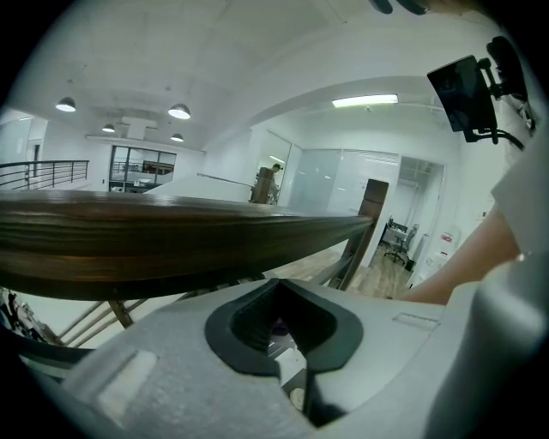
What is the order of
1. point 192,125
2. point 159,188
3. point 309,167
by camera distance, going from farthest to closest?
1. point 192,125
2. point 309,167
3. point 159,188

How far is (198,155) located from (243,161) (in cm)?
453.6

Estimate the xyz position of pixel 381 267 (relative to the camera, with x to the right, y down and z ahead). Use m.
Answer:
(2.252, 1.087, 2.217)

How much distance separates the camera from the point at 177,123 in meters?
3.89

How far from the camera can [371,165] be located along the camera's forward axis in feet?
7.07

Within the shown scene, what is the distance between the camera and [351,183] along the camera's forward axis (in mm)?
2476

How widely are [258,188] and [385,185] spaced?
140.4cm

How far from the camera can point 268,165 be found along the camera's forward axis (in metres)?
2.98

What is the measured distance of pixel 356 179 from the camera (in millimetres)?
2395

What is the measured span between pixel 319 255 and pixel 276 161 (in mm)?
2366

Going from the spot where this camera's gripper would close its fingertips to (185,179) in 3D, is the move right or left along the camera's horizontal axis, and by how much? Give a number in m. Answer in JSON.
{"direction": "left", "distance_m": 0.960}

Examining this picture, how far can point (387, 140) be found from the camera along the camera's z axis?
6.006 feet

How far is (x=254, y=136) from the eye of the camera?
93.84 inches

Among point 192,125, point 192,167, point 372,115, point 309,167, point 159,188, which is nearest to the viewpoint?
point 159,188

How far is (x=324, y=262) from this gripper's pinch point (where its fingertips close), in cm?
224.2

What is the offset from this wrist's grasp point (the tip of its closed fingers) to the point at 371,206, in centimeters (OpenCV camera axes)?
(63.5, -12.3, 64.3)

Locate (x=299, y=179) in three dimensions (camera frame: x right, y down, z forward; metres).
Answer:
(0.651, -1.018, 3.447)

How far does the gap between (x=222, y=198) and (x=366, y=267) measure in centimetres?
276.6

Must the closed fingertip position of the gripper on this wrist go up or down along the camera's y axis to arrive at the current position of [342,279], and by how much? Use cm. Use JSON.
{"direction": "down", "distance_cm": 30.6}

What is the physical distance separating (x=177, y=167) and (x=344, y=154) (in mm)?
6702

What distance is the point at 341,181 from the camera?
2627 millimetres

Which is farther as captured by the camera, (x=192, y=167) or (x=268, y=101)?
(x=192, y=167)

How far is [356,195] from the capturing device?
2.42 meters

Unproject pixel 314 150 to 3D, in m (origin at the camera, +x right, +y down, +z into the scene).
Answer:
(0.998, -1.729, 3.089)

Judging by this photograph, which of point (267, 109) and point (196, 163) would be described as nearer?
point (267, 109)

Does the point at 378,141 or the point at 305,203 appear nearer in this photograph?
the point at 378,141

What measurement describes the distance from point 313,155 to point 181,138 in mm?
4718
